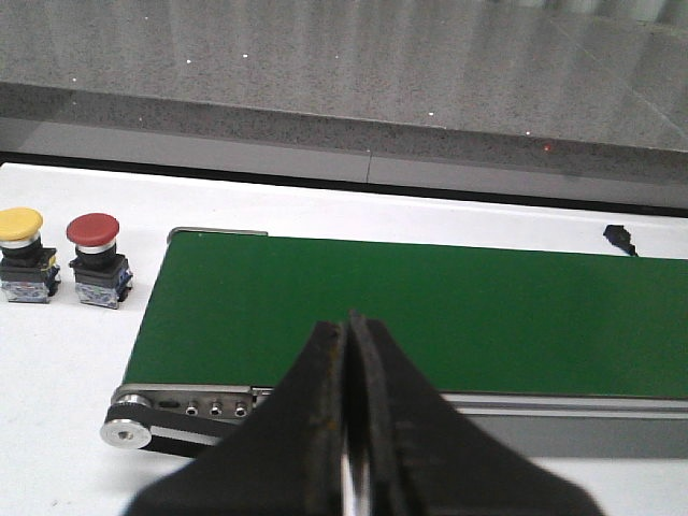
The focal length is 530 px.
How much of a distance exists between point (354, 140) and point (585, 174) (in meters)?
0.280

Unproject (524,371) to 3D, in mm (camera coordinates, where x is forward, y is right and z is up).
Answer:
(356, 120, -92)

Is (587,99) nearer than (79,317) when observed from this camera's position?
No

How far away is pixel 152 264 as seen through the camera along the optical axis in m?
0.496

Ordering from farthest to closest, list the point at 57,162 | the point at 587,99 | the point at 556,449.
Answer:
the point at 587,99, the point at 57,162, the point at 556,449

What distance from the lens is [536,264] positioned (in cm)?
44.6

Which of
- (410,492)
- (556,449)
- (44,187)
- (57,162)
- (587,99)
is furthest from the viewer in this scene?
(587,99)

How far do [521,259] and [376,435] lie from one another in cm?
40.2

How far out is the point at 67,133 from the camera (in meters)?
0.592

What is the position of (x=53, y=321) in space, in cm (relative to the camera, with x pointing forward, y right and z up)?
(42.8, -23.5, -7.1)

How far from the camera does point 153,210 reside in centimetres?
56.3

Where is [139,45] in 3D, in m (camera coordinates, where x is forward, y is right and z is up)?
(0.670, -0.259, 0.238)

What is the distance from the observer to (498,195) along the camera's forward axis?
652mm

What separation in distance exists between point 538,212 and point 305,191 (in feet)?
0.926

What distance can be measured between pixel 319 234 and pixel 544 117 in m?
0.305

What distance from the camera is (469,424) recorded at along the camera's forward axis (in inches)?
2.96

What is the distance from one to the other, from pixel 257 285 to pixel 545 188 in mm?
412

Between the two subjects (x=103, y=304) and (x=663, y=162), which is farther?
(x=663, y=162)

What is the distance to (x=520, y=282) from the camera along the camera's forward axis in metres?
0.427

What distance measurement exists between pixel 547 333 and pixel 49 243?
0.447 m

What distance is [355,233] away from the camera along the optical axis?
57.0cm

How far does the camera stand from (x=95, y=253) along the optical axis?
1.355 feet

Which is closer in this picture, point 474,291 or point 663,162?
point 474,291
